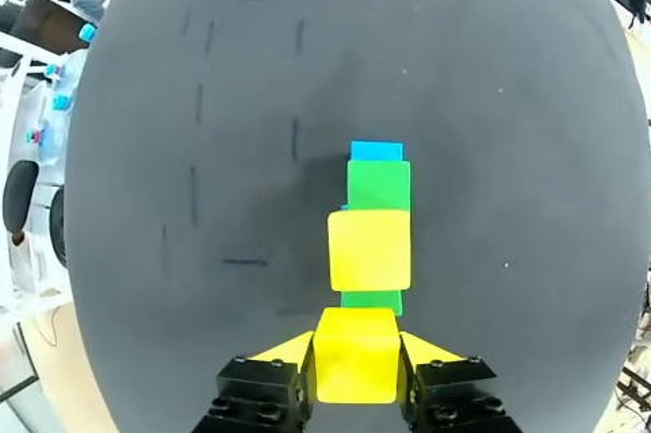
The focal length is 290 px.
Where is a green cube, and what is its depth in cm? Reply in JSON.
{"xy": [379, 184], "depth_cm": 13.2}
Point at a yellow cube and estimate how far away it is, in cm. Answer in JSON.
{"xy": [367, 241], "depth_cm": 10.5}
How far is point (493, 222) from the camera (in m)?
0.19
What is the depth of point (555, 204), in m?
0.19
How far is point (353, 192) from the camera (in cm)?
13.3
